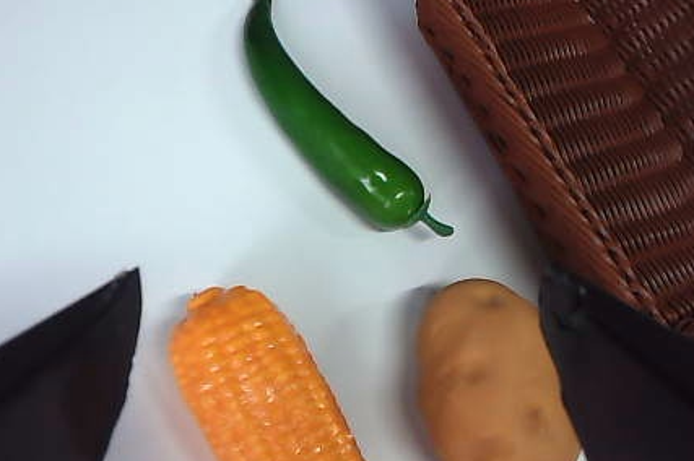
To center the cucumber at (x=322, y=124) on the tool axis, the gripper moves 0.010 m left and 0.045 m down.
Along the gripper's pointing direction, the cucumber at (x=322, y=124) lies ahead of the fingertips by 0.226 m.
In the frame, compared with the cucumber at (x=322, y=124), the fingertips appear lower.
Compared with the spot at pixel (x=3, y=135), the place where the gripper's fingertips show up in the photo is lower.
